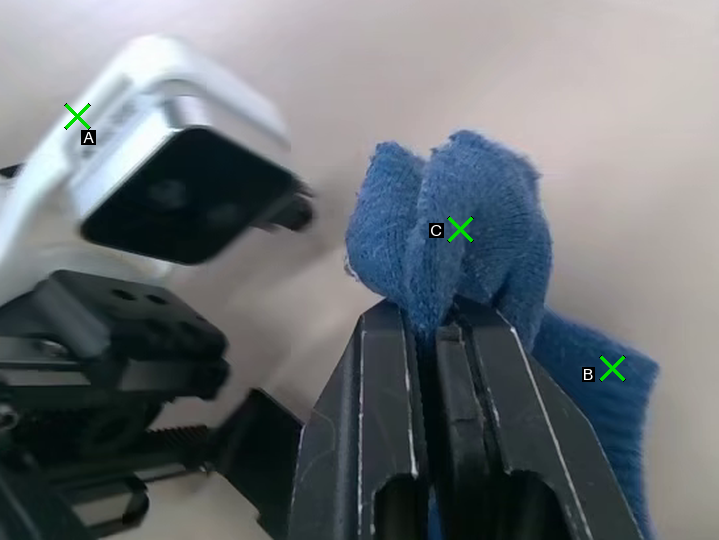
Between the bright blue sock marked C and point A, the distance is 0.096 m.
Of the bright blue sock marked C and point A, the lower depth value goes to the bright blue sock marked C.
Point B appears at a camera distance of 0.121 m.
